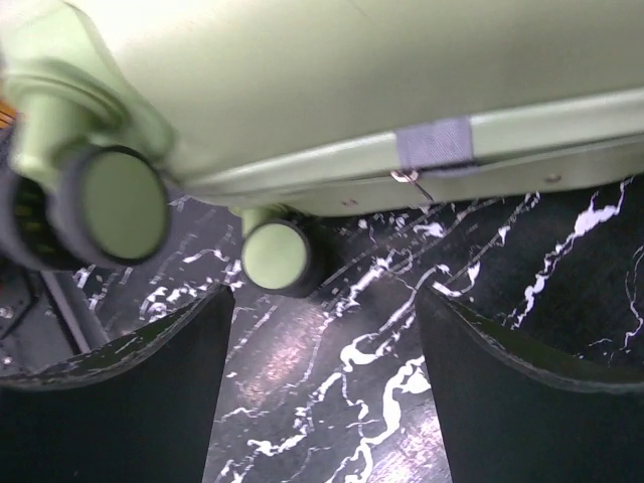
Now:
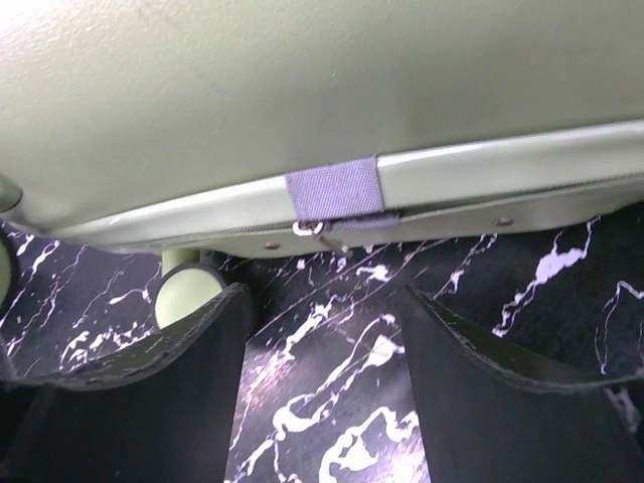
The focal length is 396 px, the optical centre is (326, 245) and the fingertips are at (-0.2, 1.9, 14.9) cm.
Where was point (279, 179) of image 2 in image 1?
[389, 133]
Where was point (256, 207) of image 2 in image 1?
[366, 158]
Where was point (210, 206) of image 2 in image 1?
[329, 157]
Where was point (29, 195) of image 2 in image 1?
[183, 147]
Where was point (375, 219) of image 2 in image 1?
[457, 169]
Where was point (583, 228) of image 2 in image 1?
[616, 188]
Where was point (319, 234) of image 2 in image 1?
[415, 181]
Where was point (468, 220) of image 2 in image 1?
[522, 176]
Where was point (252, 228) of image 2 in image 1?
[357, 177]
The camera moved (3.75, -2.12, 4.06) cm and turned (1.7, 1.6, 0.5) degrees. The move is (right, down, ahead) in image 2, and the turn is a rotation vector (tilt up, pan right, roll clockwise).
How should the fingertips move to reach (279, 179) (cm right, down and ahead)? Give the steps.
In image 1: (389, 133)
Lens distortion: small
Corrected for the turn = (389, 133) rotated by (-1.7, -1.6, -0.5) degrees = (376, 146)
Parallax in x = 376 - 279 = 97 px
Pixels from centre = 376 - 326 = 50 px
Depth = (focal length * move right - pixels from centre * move ahead) / parallax = (396 * 3.75 - 50 * 4.06) / 97 = (1485 - 203) / 97 = 1282 / 97 = 13.2 cm
Right of the camera = (x - centre x) * depth / focal length = (279 - 326) * 13.2 / 396 = -1.6 cm
Down from the camera = (y - centre y) * depth / focal length = (179 - 245) * 13.2 / 396 = -2.2 cm
Offset = (right, down, depth) - fingertips = (-1.6, -2.2, 13.2) - (-0.2, 1.9, 14.9) = (-1.4, -4.1, -1.7) cm
Would the fingertips close on that exact spot? no
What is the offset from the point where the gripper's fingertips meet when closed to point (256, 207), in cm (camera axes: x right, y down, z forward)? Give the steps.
In image 1: (366, 158)
Lens distortion: small
Corrected for the turn = (366, 158) rotated by (-1.7, -1.6, -0.5) degrees = (354, 170)
Parallax in x = 354 - 256 = 98 px
Pixels from centre = 354 - 326 = 28 px
Depth = (focal length * move right - pixels from centre * move ahead) / parallax = (396 * 3.75 - 28 * 4.06) / 98 = (1485 - 113.68) / 98 = 1371.32 / 98 = 14.0 cm
Right of the camera = (x - centre x) * depth / focal length = (256 - 326) * 14.0 / 396 = -2.5 cm
Down from the camera = (y - centre y) * depth / focal length = (207 - 245) * 14.0 / 396 = -1.3 cm
Offset = (right, down, depth) - fingertips = (-2.5, -1.3, 14.0) - (-0.2, 1.9, 14.9) = (-2.3, -3.2, -0.9) cm
Would the fingertips close on that exact spot? no
